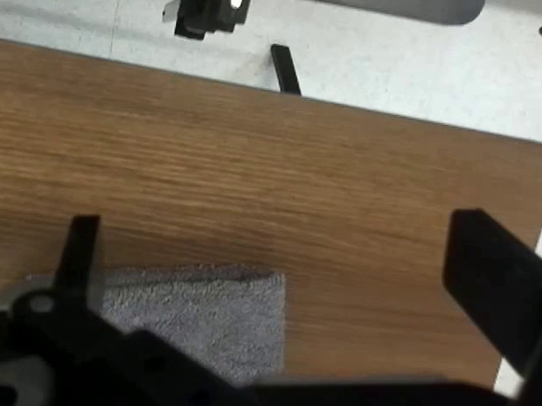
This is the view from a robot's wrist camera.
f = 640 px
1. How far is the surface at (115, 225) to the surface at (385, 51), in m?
0.844 m.
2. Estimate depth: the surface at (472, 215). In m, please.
0.163 m.
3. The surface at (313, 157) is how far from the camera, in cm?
44.2 cm.
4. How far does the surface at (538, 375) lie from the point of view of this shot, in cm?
9.6 cm.
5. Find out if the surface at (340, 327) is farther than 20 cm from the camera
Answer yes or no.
Yes.
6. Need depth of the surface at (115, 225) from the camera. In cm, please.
41.4 cm.
